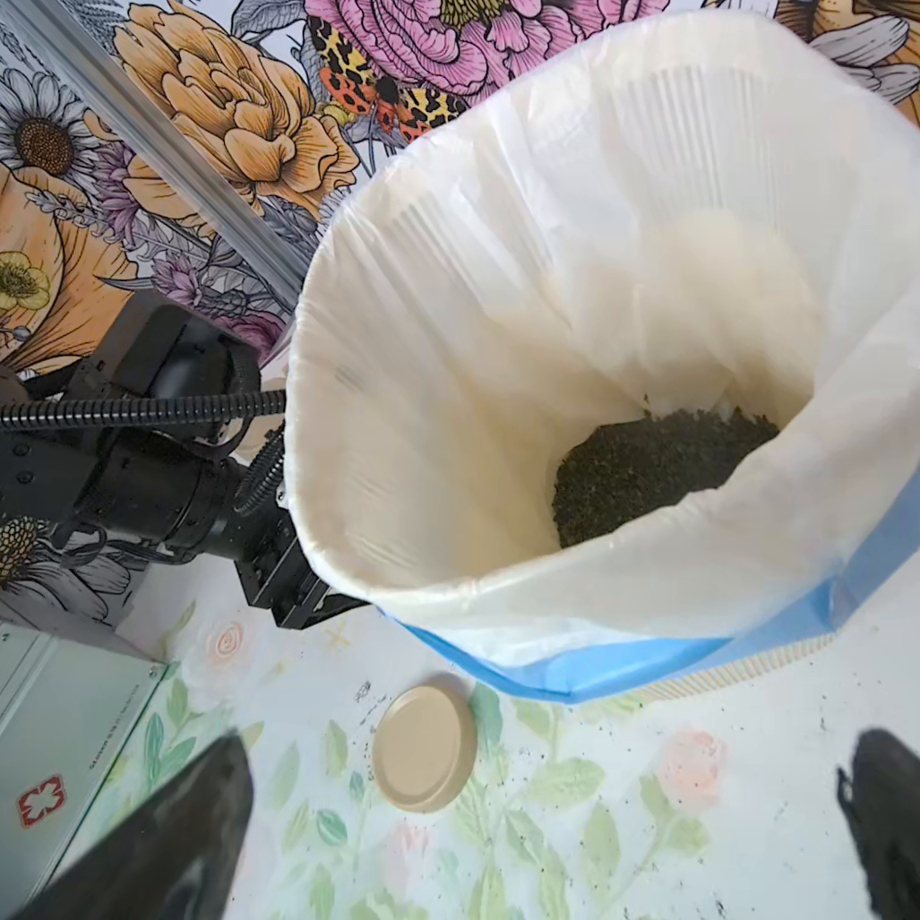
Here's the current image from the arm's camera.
Along the horizontal axis of the image, is the white bag at 681,227 left or right of the lid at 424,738?
A) left
B) right
Answer: B)
With respect to the image's vertical axis, is the white bag at 681,227 displaced down or up from the lid?
A) down
B) up
Answer: B)
